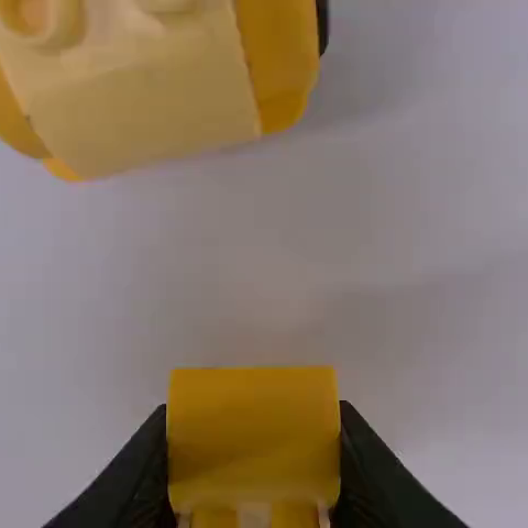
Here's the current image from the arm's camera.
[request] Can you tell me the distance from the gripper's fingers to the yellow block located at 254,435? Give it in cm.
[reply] roughly 1.6 centimeters
